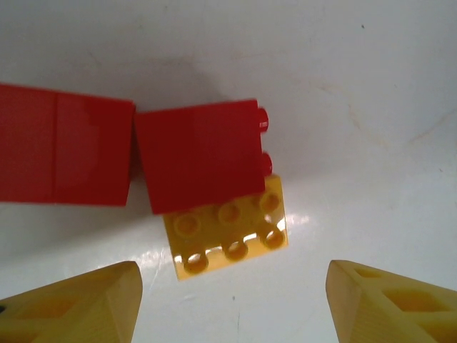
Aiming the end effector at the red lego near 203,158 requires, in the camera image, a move up.
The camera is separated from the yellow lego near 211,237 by 106 millimeters.
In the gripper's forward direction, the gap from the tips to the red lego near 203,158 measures 12 millimeters.
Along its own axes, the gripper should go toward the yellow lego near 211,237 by 8 millimeters to the left and 3 millimeters up.
